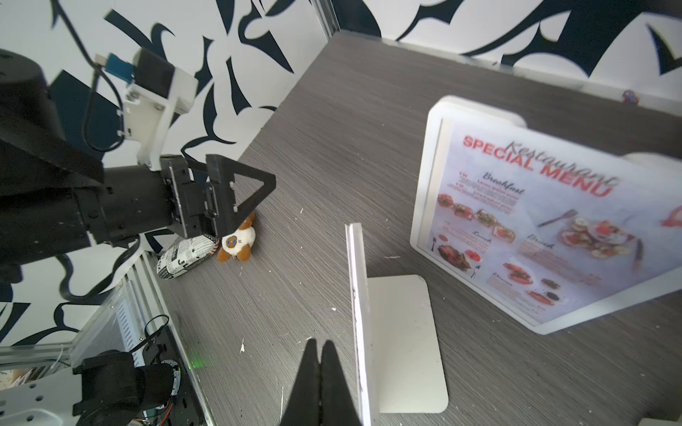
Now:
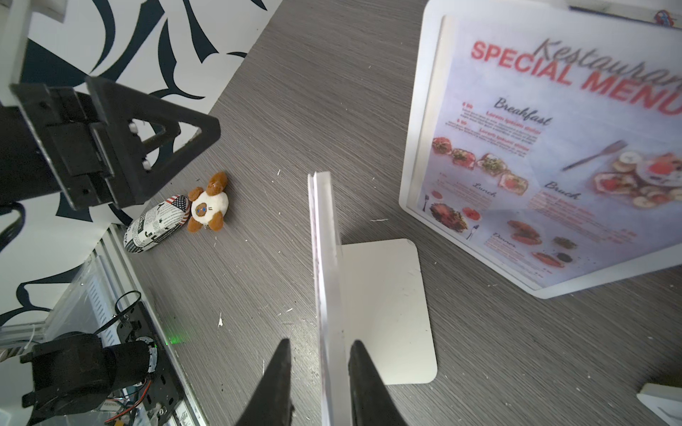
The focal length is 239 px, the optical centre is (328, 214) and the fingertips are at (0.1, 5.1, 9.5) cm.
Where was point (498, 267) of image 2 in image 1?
[500, 303]
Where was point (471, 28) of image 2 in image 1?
[462, 128]
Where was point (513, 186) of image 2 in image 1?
[503, 235]
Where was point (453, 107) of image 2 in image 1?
[452, 174]
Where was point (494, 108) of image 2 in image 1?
[483, 178]
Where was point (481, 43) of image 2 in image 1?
[470, 137]
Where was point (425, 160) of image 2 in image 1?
[432, 210]
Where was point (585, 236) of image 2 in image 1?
[565, 278]
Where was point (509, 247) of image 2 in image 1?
[508, 286]
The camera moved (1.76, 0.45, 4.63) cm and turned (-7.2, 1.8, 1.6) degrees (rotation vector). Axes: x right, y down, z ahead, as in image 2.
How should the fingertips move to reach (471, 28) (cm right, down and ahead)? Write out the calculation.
Same point in image 1: (462, 128)
Lens distortion: small
Corrected for the turn = (462, 128) rotated by (7.2, -1.8, -1.6) degrees = (457, 90)
Disparity in y = 90 - 28 = 62 px
Pixels from centre = 90 - 214 = -124 px
Depth = (focal length × move down - pixels from centre × move ahead) / disparity = (239 × 0.45 - (-124) × 4.63) / 62 = (107.55 - (-574.12)) / 62 = 681.67 / 62 = 11.0 cm
Right of the camera ≈ 6.6 cm
Down from the camera ≈ -8.0 cm
From the fingertips = (right, down, depth) - fingertips = (6.6, -8.0, 11.0) - (0.1, 5.1, 9.5) = (6.5, -13.1, 1.5) cm
Between the fingers? no
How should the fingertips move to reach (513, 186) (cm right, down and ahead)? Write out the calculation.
Same point in image 1: (503, 235)
Lens distortion: small
Corrected for the turn = (503, 235) rotated by (7.2, -1.8, -1.6) degrees = (492, 200)
Disparity in x = 492 - 513 = -21 px
Pixels from centre = 492 - 328 = 164 px
Depth = (focal length × move right - pixels from centre × move ahead) / disparity = (239 × 1.76 - 164 × 4.63) / (-21) = (420.64 - 759.32) / (-21) = -338.68 / (-21) = 16.1 cm
Right of the camera = (x - centre x) × depth / focal length = (513 - 328) × 16.1 / 239 = 12.5 cm
Down from the camera = (y - centre y) × depth / focal length = (186 - 214) × 16.1 / 239 = -1.9 cm
From the fingertips = (right, down, depth) - fingertips = (12.5, -1.9, 16.1) - (0.1, 5.1, 9.5) = (12.4, -7.0, 6.6) cm
Between the fingers? no
